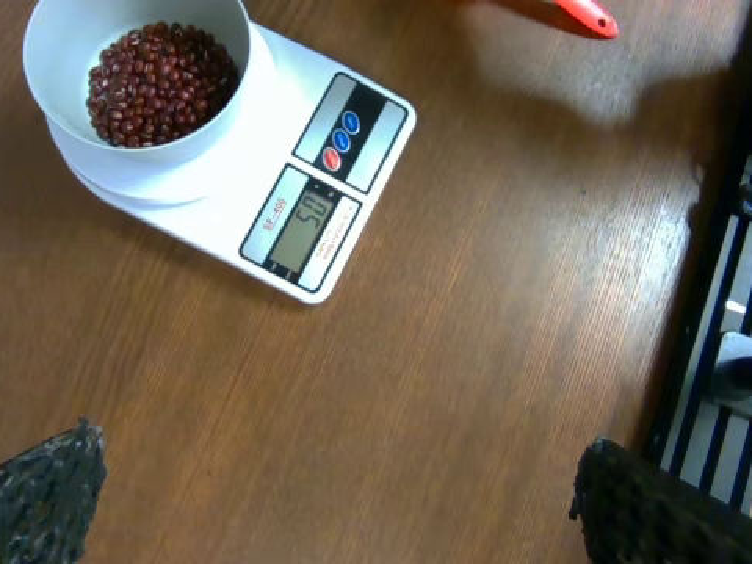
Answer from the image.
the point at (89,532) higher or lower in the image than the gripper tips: lower
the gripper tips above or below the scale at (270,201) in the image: below
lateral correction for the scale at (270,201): left
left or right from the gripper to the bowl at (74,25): left
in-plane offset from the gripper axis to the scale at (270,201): left: 4.9 cm, down: 2.3 cm
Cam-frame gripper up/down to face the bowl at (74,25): up
